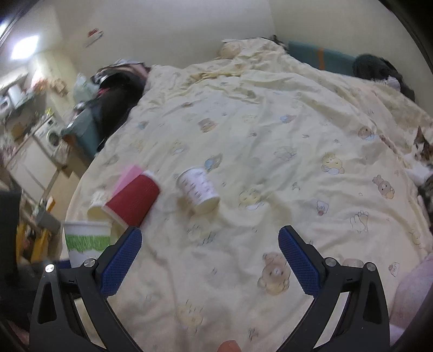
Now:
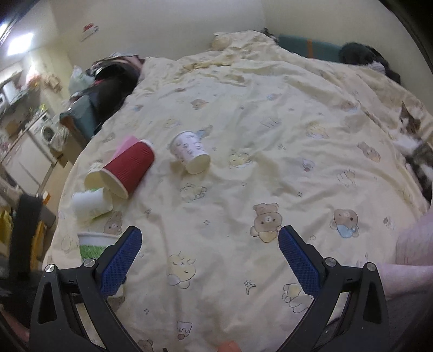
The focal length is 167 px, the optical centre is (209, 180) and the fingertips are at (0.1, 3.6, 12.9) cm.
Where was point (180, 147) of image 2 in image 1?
[187, 188]
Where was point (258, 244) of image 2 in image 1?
[264, 296]
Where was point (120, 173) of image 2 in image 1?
[122, 211]
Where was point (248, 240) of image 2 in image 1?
[254, 291]
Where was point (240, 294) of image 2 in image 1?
[243, 340]
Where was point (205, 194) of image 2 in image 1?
[214, 238]
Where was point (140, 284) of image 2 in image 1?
[148, 324]
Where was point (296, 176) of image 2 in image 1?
[309, 222]
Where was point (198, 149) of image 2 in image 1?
[206, 191]
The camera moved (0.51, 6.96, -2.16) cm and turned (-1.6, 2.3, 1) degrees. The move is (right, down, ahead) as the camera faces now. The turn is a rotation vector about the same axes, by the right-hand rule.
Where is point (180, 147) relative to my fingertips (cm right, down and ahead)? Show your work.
Match in image 1: (187, 188)
Lens distortion: small
Corrected for the turn = (187, 188) rotated by (1.6, -2.3, -1) degrees = (180, 184)
Disparity in y = 184 − 147 = 37 px
Pixels from centre = 184 − 180 = 4 px
Depth = (focal length × move down − pixels from centre × move ahead) / disparity = (167 × 6.96 − 4 × (-2.16)) / 37 = (1162.32 − (-8.64)) / 37 = 1170.96 / 37 = 31.6 cm
Right of the camera = (x − centre x) × depth / focal length = (180 − 209) × 31.6 / 167 = -5.5 cm
Down from the camera = (y − centre y) × depth / focal length = (147 − 180) × 31.6 / 167 = -6.2 cm
From the fingertips = (right, down, depth) − fingertips = (-5.5, -6.2, 31.6) − (0.1, 3.6, 12.9) = (-5.6, -9.8, 18.7) cm
Between the fingers? no
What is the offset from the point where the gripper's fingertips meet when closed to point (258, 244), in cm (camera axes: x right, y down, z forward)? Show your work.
Match in image 1: (264, 296)
Lens distortion: too large to triangulate
Estimated depth ≈ 21.7 cm
Right of the camera ≈ 6.9 cm
Down from the camera ≈ 9.2 cm
From the fingertips = (right, down, depth) − fingertips = (6.9, 9.2, 21.7) − (0.1, 3.6, 12.9) = (6.8, 5.6, 8.8) cm
Between the fingers? no
